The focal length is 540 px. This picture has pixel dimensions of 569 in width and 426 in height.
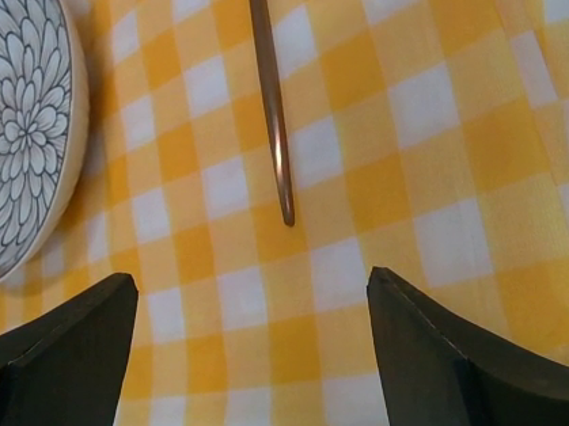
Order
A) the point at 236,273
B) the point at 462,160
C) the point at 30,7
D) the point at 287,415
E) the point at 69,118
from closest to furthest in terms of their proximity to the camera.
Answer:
the point at 462,160
the point at 287,415
the point at 236,273
the point at 69,118
the point at 30,7

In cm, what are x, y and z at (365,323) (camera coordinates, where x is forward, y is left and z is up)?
(20.5, -3.1, -4.2)

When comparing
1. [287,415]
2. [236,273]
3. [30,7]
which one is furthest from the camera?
[30,7]

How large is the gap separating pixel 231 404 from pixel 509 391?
7.43 inches

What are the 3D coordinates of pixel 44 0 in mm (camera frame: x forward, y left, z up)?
(328, 150, 132)

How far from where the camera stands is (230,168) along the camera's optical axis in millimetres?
252

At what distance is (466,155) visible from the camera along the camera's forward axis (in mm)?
186

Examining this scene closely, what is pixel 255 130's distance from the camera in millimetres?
244

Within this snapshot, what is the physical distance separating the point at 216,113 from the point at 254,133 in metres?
0.026

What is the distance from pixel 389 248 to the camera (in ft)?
0.663

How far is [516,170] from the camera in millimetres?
174

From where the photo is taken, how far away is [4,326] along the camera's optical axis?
14.28 inches

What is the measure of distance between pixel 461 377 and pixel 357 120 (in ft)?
0.486

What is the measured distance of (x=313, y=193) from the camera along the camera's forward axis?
8.88 inches

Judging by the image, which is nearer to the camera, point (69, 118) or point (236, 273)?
point (236, 273)

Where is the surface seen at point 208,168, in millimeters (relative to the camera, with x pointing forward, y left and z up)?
(260, 37, 21)

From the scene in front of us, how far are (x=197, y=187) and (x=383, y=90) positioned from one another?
103 mm

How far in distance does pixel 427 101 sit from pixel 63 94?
23.7 centimetres

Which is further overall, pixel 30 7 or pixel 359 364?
pixel 30 7

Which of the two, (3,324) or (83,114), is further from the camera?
(3,324)

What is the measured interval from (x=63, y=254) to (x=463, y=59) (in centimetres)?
25.5

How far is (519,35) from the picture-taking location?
18.1cm

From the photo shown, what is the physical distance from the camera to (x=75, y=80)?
27.7 cm
